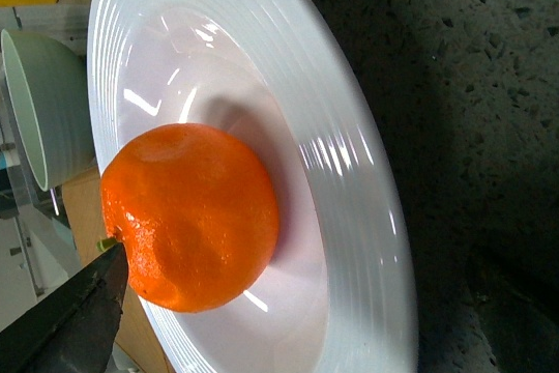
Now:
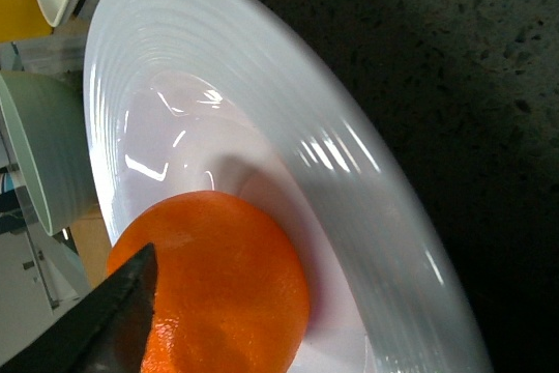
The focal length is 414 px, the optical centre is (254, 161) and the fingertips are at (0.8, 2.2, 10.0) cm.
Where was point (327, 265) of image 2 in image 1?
[300, 198]
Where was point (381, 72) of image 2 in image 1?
[344, 5]
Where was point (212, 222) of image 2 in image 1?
[198, 141]
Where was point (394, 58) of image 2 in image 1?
out of view
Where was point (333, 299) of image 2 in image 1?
[302, 227]
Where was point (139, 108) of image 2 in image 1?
[142, 43]
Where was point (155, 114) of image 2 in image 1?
[156, 50]
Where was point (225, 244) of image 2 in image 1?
[206, 156]
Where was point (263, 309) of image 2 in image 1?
[236, 212]
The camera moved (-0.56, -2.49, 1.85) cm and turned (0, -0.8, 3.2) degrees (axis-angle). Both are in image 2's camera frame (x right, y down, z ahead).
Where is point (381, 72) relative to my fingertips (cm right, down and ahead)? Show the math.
Same point in image 1: (344, 5)
Lens distortion: small
With the camera's turn undone = (344, 5) rotated by (0, 0.8, -3.2) degrees = (341, 0)
Disparity in y = 0 - 72 = -72 px
Pixels from centre = 0 - 161 = -161 px
Depth = (focal length * move down - pixels from centre * move ahead) / disparity = (414 * (-2.49) - (-161) * 1.85) / (-72) = (-1030.86 - (-297.85)) / (-72) = -733.01 / (-72) = 10.2 cm
Right of the camera = (x - centre x) * depth / focal length = (381 - 254) * 10.2 / 414 = 3.1 cm
Down from the camera = (y - centre y) * depth / focal length = (72 - 161) * 10.2 / 414 = -2.2 cm
Offset = (right, down, depth) - fingertips = (3.1, -2.2, 10.2) - (0.8, 2.2, 10.0) = (2.3, -4.4, 0.2) cm
Would the fingertips close on that exact spot? no
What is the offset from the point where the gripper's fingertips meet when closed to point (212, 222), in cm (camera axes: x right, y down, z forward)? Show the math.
Same point in image 1: (198, 141)
Lens distortion: small
With the camera's turn undone = (198, 141) rotated by (0, 0.8, -3.2) degrees = (203, 144)
Disparity in y = 144 - 222 = -78 px
Pixels from centre = 144 - 161 = -17 px
Depth = (focal length * move down - pixels from centre * move ahead) / disparity = (414 * (-2.49) - (-17) * 1.85) / (-78) = (-1030.86 - (-31.45)) / (-78) = -999.41 / (-78) = 12.8 cm
Right of the camera = (x - centre x) * depth / focal length = (212 - 254) * 12.8 / 414 = -1.3 cm
Down from the camera = (y - centre y) * depth / focal length = (222 - 161) * 12.8 / 414 = 1.9 cm
Offset = (right, down, depth) - fingertips = (-1.3, 1.9, 12.8) - (0.8, 2.2, 10.0) = (-2.1, -0.3, 2.8) cm
Would the fingertips close on that exact spot? no
